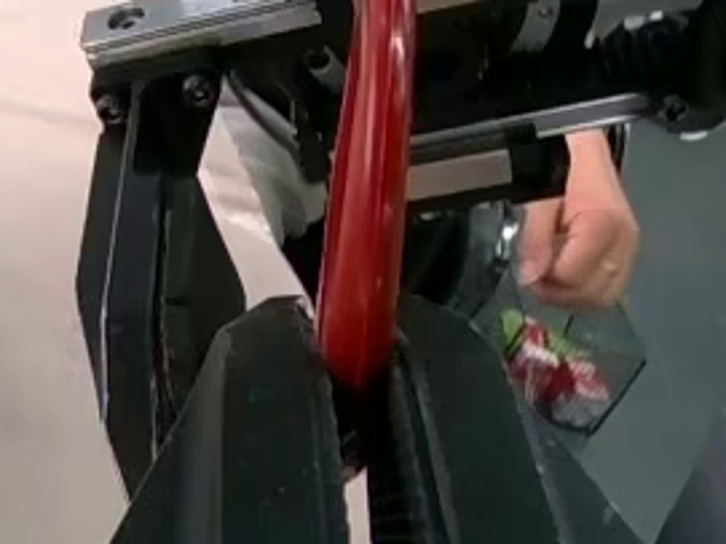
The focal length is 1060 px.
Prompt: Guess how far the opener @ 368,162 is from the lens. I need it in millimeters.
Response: approx. 82mm

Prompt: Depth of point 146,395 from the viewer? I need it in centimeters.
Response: approx. 13.3cm

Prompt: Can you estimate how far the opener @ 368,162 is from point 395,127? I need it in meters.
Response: approx. 0.004m

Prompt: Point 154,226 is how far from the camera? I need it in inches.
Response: approx. 5.7in

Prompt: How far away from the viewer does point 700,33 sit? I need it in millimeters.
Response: approx. 161mm

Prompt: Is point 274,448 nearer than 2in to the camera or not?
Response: no

